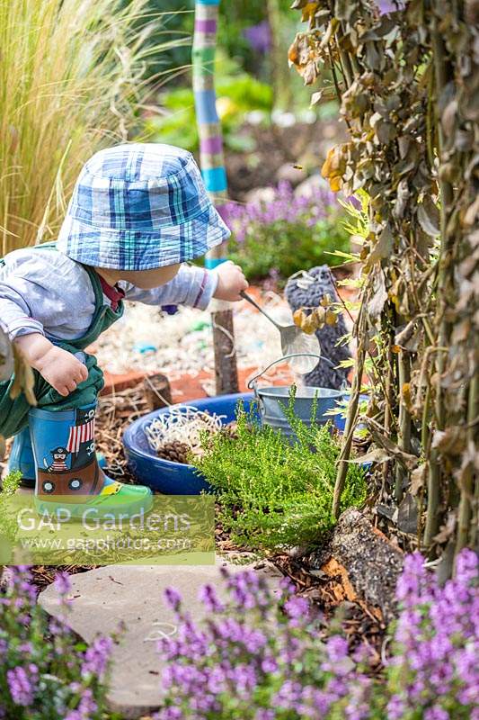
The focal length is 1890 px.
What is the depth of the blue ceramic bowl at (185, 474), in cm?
536.3
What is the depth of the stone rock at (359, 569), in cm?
388.9
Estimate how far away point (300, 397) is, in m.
5.578
